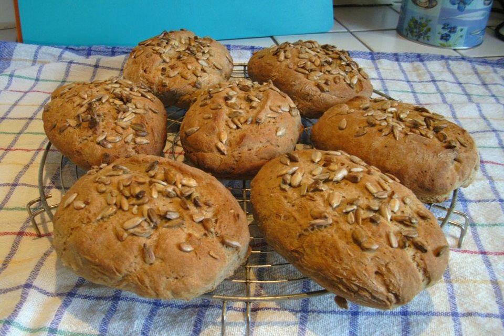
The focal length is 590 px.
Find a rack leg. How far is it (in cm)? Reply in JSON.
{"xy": [35, 213], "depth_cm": 36.7}
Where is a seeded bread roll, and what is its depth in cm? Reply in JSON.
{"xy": [349, 227], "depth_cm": 31.5}
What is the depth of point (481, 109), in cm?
52.0
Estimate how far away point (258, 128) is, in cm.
38.5
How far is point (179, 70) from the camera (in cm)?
44.6
